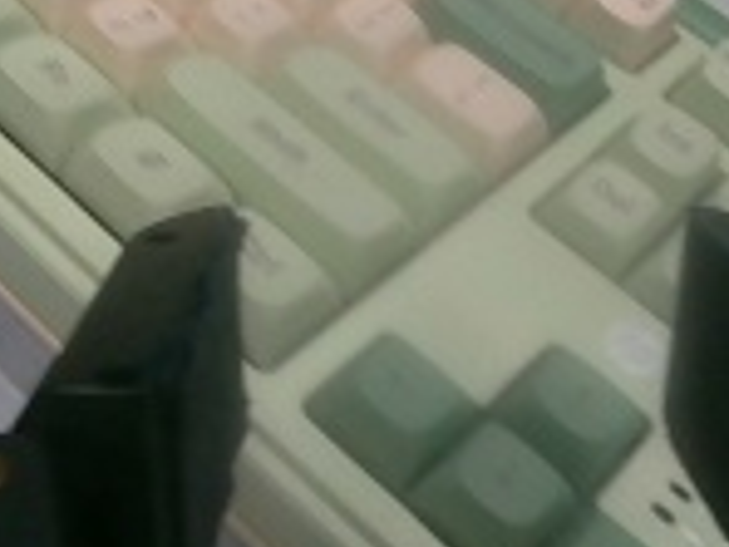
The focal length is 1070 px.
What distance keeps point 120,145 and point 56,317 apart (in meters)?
0.028

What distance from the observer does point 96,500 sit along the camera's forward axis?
75 mm

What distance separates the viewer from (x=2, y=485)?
7.0 cm

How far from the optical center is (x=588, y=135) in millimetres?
199

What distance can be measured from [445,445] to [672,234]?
0.063 metres

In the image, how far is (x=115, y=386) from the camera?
2.93 inches

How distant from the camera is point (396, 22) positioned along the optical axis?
0.198 meters

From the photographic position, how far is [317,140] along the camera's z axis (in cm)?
17.6

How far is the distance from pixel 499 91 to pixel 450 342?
2.04 inches

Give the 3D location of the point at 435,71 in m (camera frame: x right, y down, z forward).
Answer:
(0.013, -0.036, 0.192)

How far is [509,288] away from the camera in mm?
174

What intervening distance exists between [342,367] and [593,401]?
0.122 feet

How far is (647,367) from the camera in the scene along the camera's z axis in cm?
17.1

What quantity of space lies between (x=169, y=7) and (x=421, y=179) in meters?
0.057

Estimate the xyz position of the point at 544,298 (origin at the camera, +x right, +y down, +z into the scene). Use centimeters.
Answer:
(2.9, 0.4, 17.5)

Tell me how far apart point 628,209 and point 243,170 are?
0.213 feet

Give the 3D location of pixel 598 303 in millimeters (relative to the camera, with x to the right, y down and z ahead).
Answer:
(39, 5, 176)

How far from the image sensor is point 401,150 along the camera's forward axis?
0.178m
